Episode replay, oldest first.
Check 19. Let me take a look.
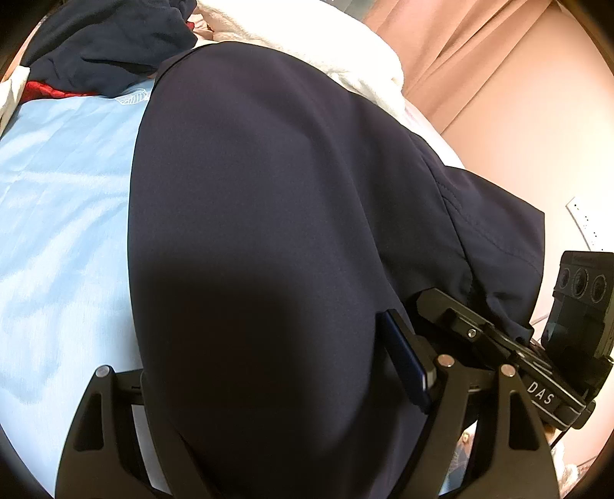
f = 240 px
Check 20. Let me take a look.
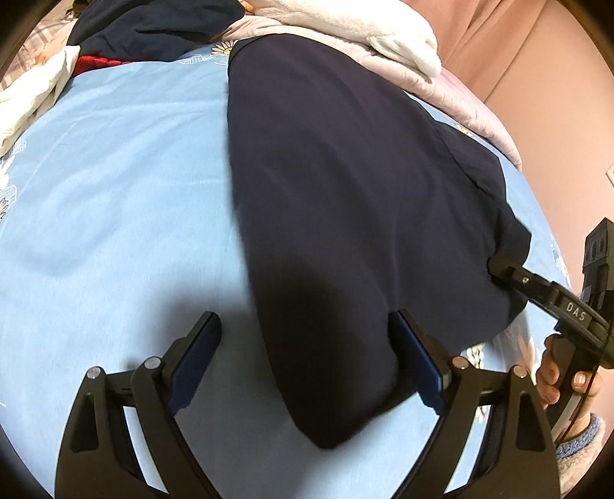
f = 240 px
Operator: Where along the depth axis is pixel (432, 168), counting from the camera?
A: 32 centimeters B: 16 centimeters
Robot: B
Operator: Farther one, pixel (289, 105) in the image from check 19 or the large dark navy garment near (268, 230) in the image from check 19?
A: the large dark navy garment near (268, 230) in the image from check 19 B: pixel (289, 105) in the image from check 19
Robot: B
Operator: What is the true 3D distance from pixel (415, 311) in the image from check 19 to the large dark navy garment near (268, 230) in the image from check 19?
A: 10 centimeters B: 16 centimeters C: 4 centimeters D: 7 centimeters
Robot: A
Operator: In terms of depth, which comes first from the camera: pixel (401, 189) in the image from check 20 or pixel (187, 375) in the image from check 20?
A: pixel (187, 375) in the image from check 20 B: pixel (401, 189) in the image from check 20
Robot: A
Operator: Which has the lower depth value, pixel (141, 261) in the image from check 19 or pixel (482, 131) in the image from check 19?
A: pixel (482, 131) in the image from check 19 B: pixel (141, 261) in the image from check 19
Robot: B
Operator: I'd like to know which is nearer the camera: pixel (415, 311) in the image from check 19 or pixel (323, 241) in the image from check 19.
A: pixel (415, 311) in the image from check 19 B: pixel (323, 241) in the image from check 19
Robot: B
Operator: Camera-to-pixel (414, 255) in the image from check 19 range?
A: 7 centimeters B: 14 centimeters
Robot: B
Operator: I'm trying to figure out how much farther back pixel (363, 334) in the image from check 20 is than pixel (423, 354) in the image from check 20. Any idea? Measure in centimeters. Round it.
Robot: 2 centimeters.
